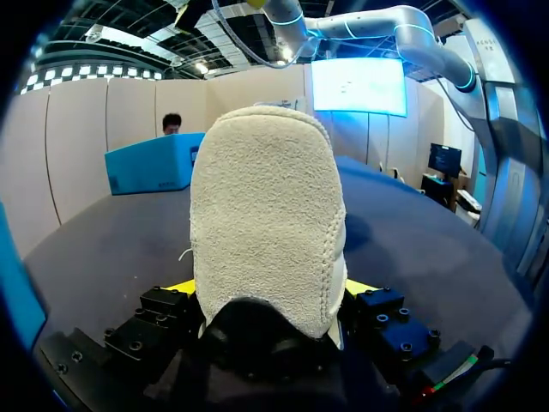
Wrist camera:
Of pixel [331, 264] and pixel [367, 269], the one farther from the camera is pixel [367, 269].
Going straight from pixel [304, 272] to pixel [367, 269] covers 11.9 cm.
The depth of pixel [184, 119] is 216.7 cm.
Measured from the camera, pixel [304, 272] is 7.0 cm away.
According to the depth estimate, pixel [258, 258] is 7.0 cm from the camera.
